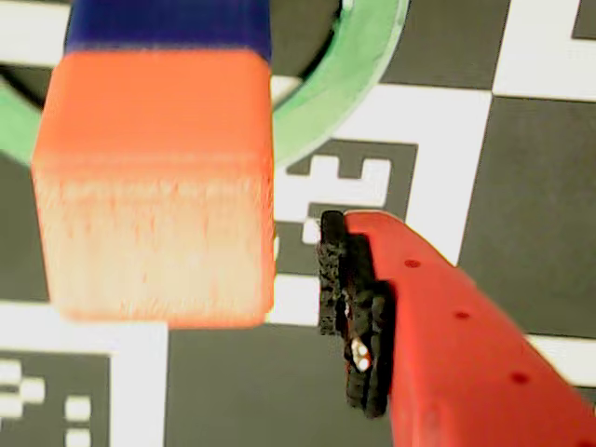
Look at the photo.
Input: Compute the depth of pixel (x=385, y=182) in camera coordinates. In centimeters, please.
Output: 9.5 cm.
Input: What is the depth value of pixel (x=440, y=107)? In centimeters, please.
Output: 9.1 cm.
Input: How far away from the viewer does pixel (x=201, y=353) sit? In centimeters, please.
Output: 10.5 cm.
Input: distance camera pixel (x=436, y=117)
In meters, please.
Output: 0.092 m.
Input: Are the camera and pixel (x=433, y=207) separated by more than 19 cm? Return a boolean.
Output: False
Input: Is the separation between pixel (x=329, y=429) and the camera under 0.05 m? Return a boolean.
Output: False
